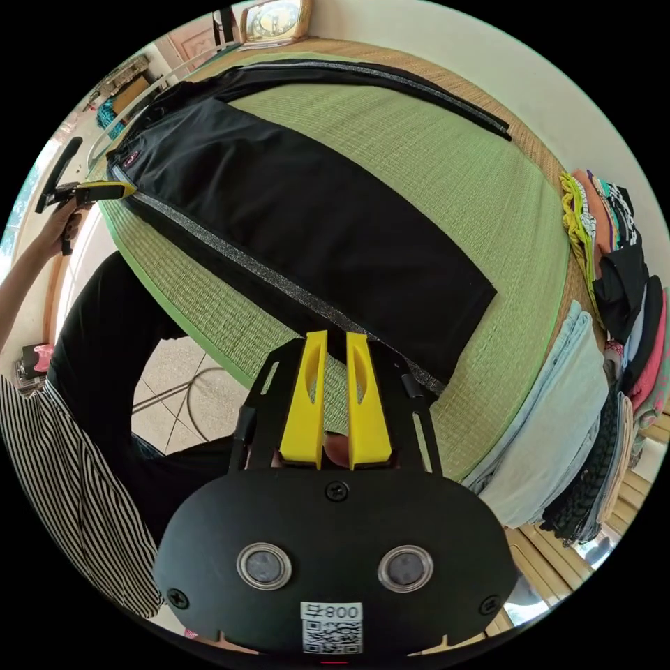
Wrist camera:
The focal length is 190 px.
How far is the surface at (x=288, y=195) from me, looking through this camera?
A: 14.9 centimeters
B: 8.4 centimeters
A

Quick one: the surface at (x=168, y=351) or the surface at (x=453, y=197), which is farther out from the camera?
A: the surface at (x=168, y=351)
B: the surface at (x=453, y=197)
A

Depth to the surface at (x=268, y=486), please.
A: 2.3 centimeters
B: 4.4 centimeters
B

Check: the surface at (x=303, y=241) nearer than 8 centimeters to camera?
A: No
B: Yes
A

